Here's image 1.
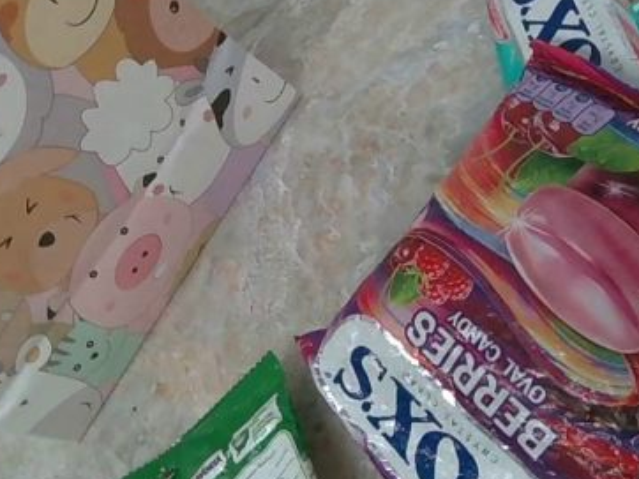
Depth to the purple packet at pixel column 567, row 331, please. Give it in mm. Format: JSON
{"value_mm": 191}

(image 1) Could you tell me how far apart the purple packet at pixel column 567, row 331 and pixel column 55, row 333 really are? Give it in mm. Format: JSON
{"value_mm": 213}

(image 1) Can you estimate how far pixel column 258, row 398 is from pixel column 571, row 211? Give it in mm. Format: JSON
{"value_mm": 139}

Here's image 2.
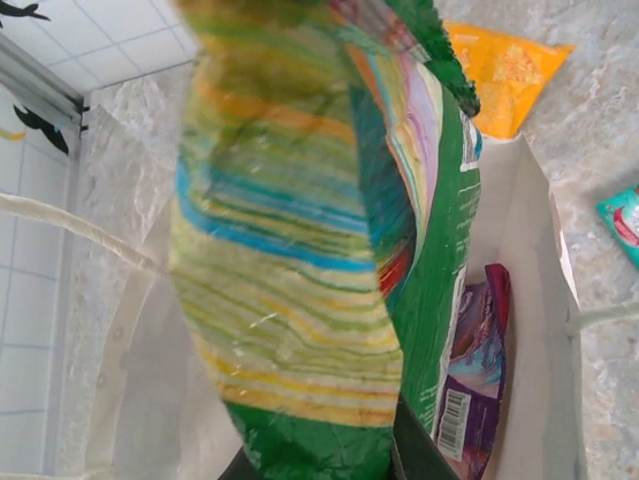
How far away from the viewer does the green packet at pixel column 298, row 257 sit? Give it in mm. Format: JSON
{"value_mm": 59}

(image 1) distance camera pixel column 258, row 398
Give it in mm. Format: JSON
{"value_mm": 272}

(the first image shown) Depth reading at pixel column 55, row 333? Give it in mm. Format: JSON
{"value_mm": 299}

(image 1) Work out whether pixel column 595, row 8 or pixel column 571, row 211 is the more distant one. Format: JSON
{"value": "pixel column 595, row 8"}

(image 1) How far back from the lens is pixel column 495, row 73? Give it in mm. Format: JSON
{"value_mm": 283}

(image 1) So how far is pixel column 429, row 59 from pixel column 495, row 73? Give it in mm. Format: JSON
{"value_mm": 34}

